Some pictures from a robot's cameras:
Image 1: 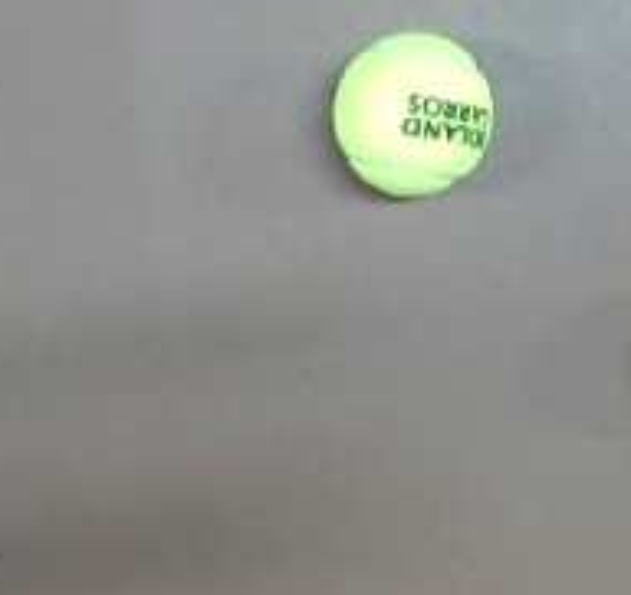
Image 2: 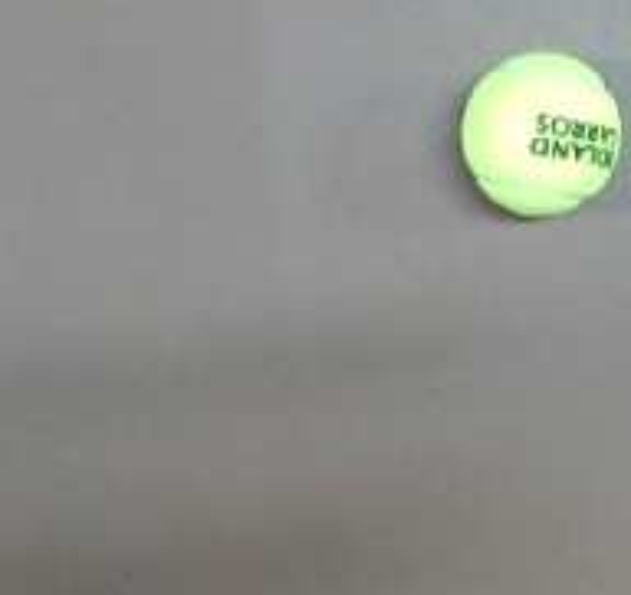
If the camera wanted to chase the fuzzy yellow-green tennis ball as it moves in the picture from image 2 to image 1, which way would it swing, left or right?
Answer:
Left.
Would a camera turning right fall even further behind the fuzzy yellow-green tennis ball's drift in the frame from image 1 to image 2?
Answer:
No.
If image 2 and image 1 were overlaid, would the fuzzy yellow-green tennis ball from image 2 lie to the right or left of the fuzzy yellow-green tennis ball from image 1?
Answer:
Right.
